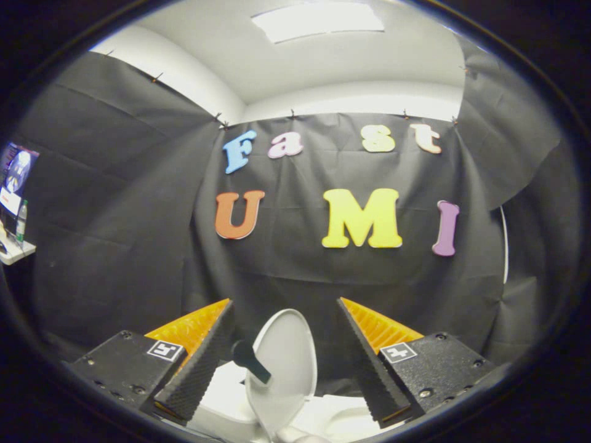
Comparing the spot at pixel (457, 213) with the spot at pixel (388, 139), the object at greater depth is the spot at pixel (388, 139).
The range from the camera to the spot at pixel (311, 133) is 1.205 m.
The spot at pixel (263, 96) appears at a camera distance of 2.096 m.
